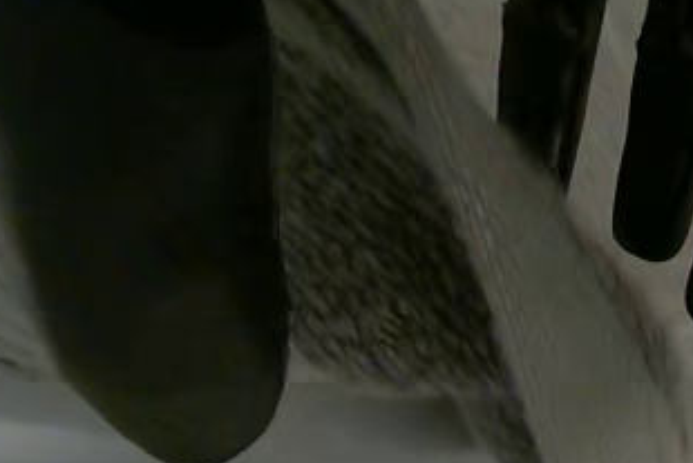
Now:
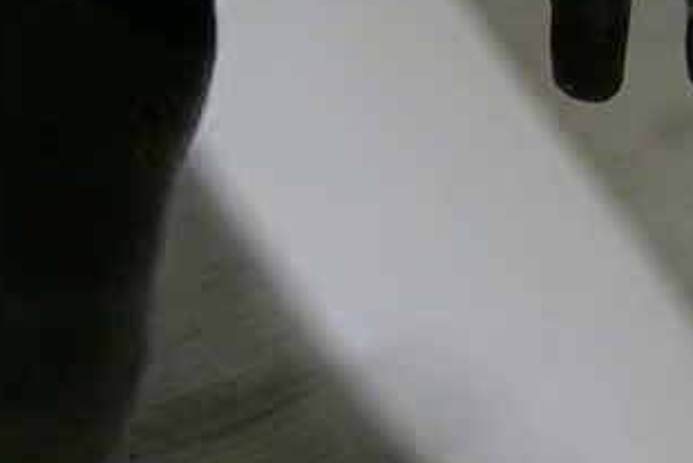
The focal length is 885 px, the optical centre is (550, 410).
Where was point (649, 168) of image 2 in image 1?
out of view
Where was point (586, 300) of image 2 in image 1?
out of view
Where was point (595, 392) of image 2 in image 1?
out of view
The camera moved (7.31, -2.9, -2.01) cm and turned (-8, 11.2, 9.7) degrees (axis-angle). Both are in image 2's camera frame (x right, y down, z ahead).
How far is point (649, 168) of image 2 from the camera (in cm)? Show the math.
Match in image 1: out of view, so can't triangulate
Depth by eye ≈ 63.1 cm
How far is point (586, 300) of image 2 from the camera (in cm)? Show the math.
Match in image 1: out of view, so can't triangulate
Depth by eye ≈ 52.6 cm
